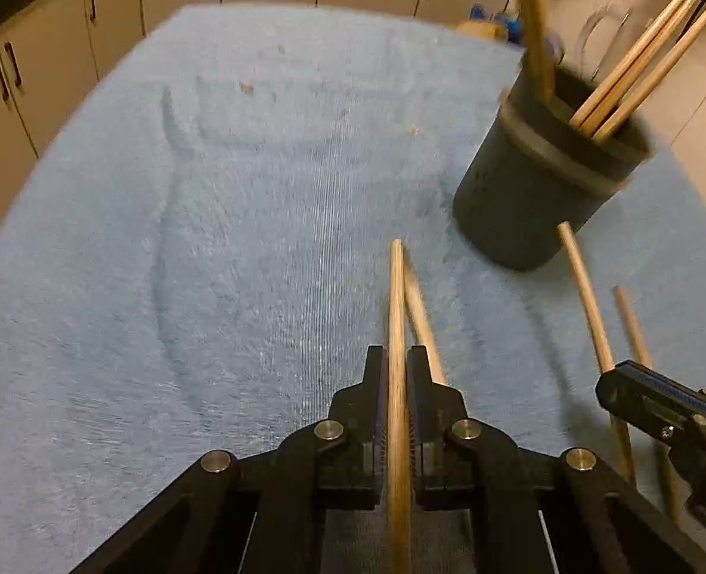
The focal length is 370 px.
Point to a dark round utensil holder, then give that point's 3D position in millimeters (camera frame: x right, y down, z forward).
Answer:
(544, 175), at (83, -48, 140)

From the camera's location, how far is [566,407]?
162 mm

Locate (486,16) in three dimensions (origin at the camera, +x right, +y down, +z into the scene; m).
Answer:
(0.337, -0.722, 0.735)

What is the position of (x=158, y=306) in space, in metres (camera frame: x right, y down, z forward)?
(-0.096, 0.011, 0.162)

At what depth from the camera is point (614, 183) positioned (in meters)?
0.133

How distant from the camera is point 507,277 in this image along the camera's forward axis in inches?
7.85

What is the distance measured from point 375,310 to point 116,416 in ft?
0.445

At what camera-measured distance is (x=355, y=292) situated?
0.182m

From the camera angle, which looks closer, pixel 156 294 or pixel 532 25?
pixel 532 25

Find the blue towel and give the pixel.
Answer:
[222,223]

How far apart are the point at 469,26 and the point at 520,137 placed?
802mm

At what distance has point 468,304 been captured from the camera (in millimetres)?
187

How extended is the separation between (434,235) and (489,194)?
4.5cm

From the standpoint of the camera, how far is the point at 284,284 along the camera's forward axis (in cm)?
17.9

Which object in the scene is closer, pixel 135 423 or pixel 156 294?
pixel 135 423

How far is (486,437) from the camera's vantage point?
7.7 centimetres

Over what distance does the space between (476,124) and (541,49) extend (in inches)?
6.93

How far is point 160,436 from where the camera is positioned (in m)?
0.133

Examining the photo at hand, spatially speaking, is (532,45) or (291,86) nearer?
(532,45)
